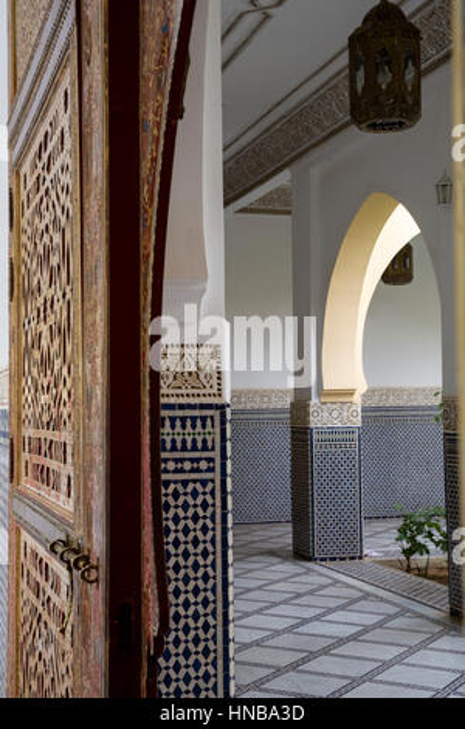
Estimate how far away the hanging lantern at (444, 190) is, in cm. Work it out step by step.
Edge pixels: (445, 171), (445, 205)
Actual size ~ 14.8 cm
Size in the image = 205 - 171 = 34 px
Focal length ~ 890 px
Depth = focal length * actual size / size in the image = 890 * 14.8 / 34 = 387.4 cm
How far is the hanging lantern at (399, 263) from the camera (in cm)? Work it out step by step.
Edge pixels: (407, 243), (407, 284)
Actual size ~ 31.4 cm
Size in the image = 284 - 243 = 41 px
Depth = focal length * actual size / size in the image = 890 * 31.4 / 41 = 681.6 cm
